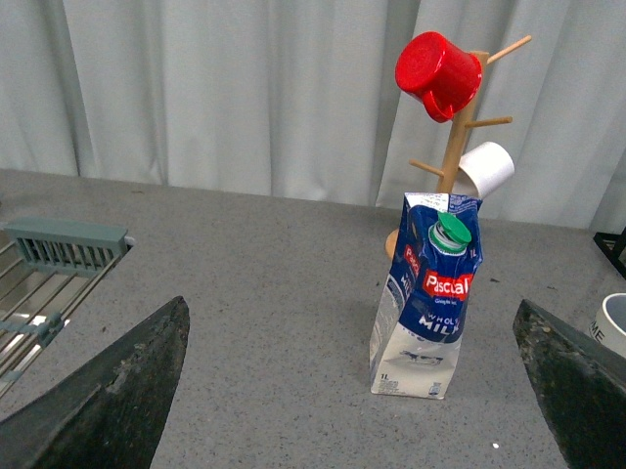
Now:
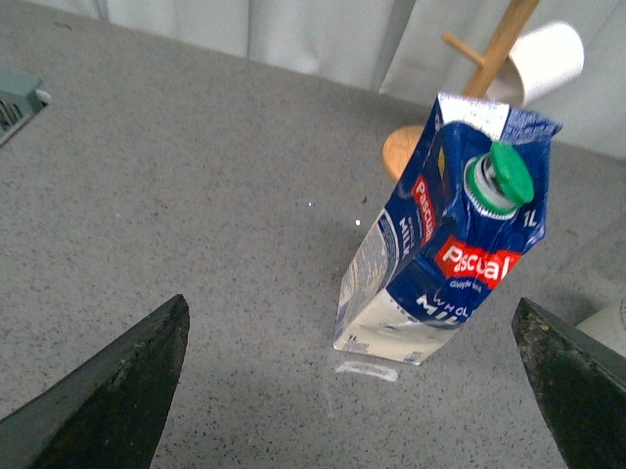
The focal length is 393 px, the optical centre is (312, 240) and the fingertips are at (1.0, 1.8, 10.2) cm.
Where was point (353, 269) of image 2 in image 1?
[376, 328]
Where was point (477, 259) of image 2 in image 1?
[450, 284]
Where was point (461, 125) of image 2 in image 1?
[420, 207]
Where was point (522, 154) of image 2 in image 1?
[461, 218]
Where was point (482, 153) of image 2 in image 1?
[437, 221]
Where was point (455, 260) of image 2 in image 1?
[433, 283]
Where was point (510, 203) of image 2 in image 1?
[458, 245]
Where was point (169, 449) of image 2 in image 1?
out of view
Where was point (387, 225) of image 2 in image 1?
[393, 284]
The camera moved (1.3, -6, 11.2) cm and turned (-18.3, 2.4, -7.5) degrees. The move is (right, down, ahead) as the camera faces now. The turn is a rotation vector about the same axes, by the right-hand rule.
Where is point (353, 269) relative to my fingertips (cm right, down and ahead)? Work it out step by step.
In image 1: (376, 328)
Lens distortion: small
With the camera's turn undone = (376, 328) rotated by (18.3, -2.4, 7.5) degrees = (354, 207)
Shift in y = 207 - 269 = -62 px
Pixels from centre = 207 - 240 = -33 px
Depth = (focal length * move down - pixels from centre * move ahead) / shift = (393 * (-6) - (-33) * 11.2) / (-62) = (-2358 - (-369.6)) / (-62) = -1988.4 / (-62) = 32.1 cm
Right of the camera = (x - centre x) * depth / focal length = (353 - 312) * 32.1 / 393 = 3.3 cm
Down from the camera = (y - centre y) * depth / focal length = (269 - 240) * 32.1 / 393 = 2.4 cm
Offset = (right, down, depth) - fingertips = (3.3, 2.4, 32.1) - (1.0, 1.8, 10.2) = (2.3, 0.6, 21.9) cm
Is that point where the fingertips would close? no
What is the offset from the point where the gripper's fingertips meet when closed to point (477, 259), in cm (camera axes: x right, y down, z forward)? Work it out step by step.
In image 1: (450, 284)
Lens distortion: small
With the camera's turn undone = (450, 284) rotated by (18.3, -2.4, 7.5) degrees = (434, 174)
Shift in y = 174 - 259 = -85 px
Pixels from centre = 174 - 240 = -66 px
Depth = (focal length * move down - pixels from centre * move ahead) / shift = (393 * (-6) - (-66) * 11.2) / (-85) = (-2358 - (-739.2)) / (-85) = -1618.8 / (-85) = 19.0 cm
Right of the camera = (x - centre x) * depth / focal length = (477 - 312) * 19.0 / 393 = 8.0 cm
Down from the camera = (y - centre y) * depth / focal length = (259 - 240) * 19.0 / 393 = 0.9 cm
Offset = (right, down, depth) - fingertips = (8.0, 0.9, 19.0) - (1.0, 1.8, 10.2) = (7.0, -0.9, 8.8) cm
Is that point where the fingertips would close? no
